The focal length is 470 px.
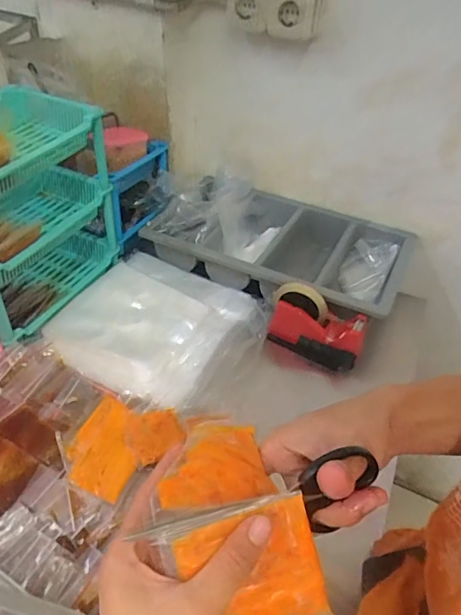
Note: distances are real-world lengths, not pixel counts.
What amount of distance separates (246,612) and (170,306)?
2.020ft

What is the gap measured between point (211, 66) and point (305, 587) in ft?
2.87

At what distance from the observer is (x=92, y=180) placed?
819 millimetres

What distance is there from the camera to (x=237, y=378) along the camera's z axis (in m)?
0.76

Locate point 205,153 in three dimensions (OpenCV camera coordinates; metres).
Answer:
(-0.054, -0.333, 1.005)

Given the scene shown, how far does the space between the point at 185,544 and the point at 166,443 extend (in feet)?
1.26

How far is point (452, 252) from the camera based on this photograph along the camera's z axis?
90.6 centimetres

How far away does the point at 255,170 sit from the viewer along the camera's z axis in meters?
1.00

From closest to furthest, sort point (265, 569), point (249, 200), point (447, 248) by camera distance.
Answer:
point (265, 569) → point (447, 248) → point (249, 200)

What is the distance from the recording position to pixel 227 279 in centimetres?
90.3

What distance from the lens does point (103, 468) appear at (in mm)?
603

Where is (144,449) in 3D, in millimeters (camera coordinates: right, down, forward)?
(-113, 188, 624)

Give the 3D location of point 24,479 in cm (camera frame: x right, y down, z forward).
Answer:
(-26.8, 22.3, 61.5)

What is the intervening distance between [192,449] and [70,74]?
83.1 centimetres

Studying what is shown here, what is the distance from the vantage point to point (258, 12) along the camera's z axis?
2.646ft

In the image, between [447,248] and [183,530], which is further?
[447,248]

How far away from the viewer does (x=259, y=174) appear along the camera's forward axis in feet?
3.29

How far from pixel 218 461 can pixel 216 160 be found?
0.81 m

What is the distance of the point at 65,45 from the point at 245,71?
37.1 centimetres

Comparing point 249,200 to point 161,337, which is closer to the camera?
point 161,337

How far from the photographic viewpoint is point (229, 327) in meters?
0.83

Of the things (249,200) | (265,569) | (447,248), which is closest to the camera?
(265,569)

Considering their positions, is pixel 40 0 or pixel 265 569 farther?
pixel 40 0
